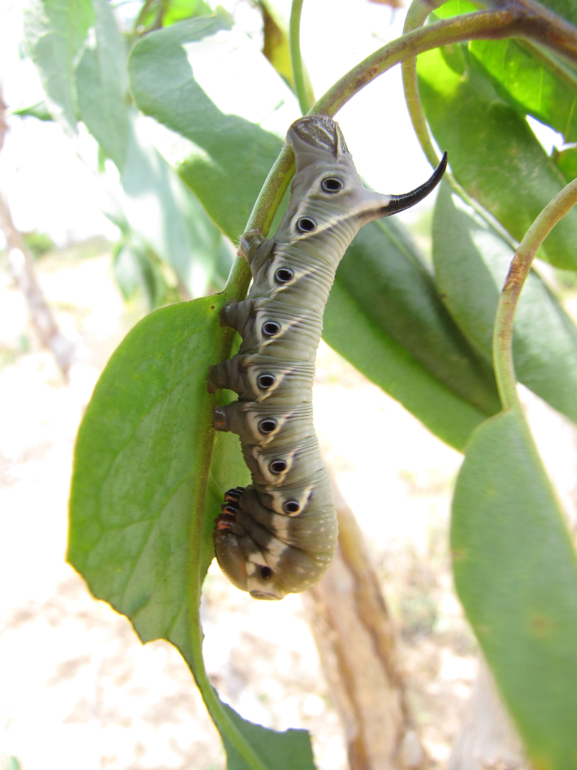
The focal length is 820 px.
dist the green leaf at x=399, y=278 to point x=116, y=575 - 7.0 centimeters.
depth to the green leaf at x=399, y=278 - 14.0 centimeters.
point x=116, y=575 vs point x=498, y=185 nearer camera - Point x=116, y=575.
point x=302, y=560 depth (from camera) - 14.4 centimeters.
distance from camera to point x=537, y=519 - 9.0 centimeters.
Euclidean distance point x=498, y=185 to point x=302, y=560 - 7.3 centimeters.
